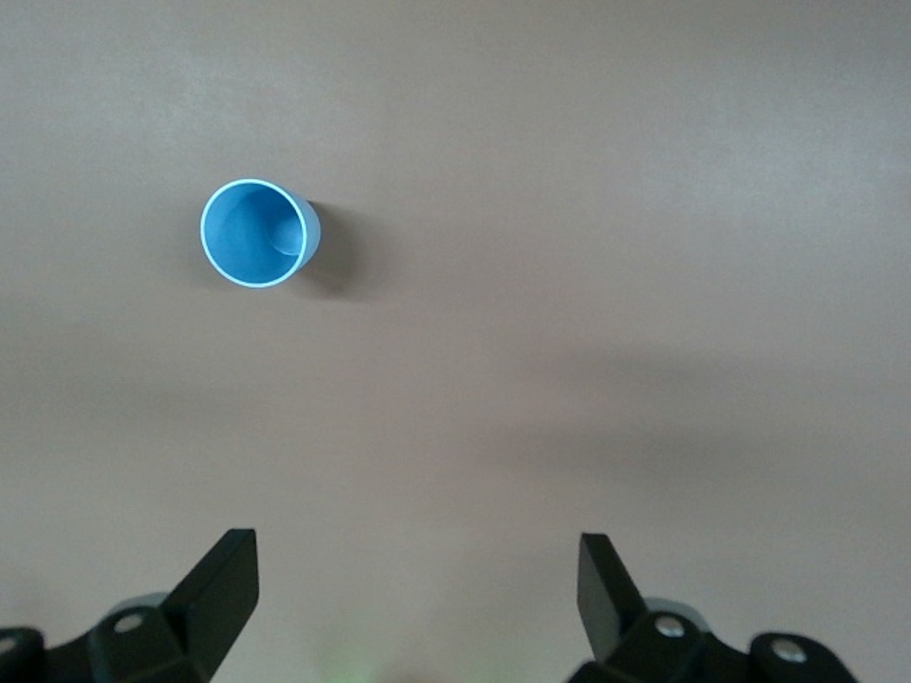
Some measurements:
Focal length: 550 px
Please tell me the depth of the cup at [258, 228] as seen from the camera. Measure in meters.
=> Roughly 0.486 meters.
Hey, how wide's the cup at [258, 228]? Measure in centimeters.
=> Roughly 8.1 centimeters.
